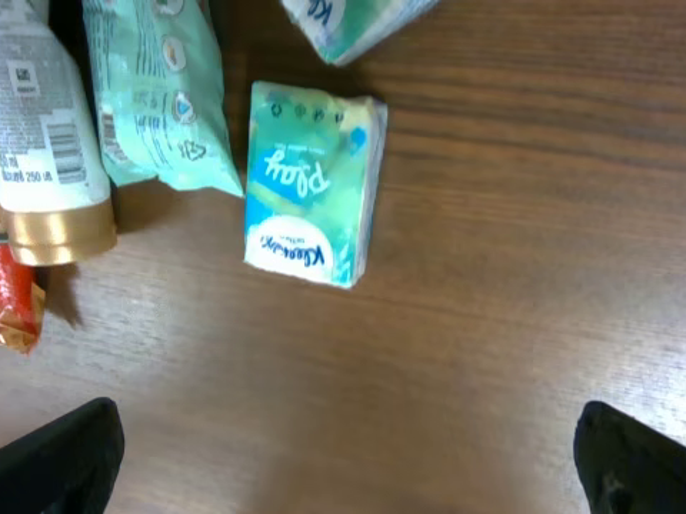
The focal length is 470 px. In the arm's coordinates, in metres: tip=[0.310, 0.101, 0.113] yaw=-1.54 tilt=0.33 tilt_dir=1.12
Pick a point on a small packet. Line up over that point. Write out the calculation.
Small packet: at (345, 26)
Spot straight below the gripper: (427, 261)
Error right in the image ≈ -0.029 m
Error up in the image ≈ 0.093 m
Image right, in the arm's axes = (cos(yaw), sin(yaw)) = (cos(-1.54), sin(-1.54)) = (0.031, -1.000)
Image up, in the arm's axes = (-sin(yaw), cos(yaw)) = (1.000, 0.031)
Move = error right × image right + error up × image up = -0.029 × (0.031, -1.000) + 0.093 × (1.000, 0.031) = (0.092, 0.032) m
Target = tip + move = (0.310, 0.101) + (0.092, 0.032) = (0.402, 0.133) m
Distance to move = √(0.092² + 0.032²) = 0.097 m
Lined up to begin with (within 0.02 m)? 0.097 ≥ 0.02, so no
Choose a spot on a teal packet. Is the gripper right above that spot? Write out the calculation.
Teal packet: at (155, 52)
Spot straight below the gripper: (427, 261)
Error right in the image ≈ -0.103 m
Error up in the image ≈ 0.086 m
Image right, in the arm's axes = (cos(yaw), sin(yaw)) = (cos(-1.54), sin(-1.54)) = (0.031, -1.000)
Image up, in the arm's axes = (-sin(yaw), cos(yaw)) = (1.000, 0.031)
Move = error right × image right + error up × image up = -0.103 × (0.031, -1.000) + 0.086 × (1.000, 0.031) = (0.083, 0.106) m
Target = tip + move = (0.310, 0.101) + (0.083, 0.106) = (0.393, 0.207) m
Distance to move = √(0.083² + 0.106²) = 0.135 m
Lined up (within 0.02 m)? 0.135 ≥ 0.02, so no
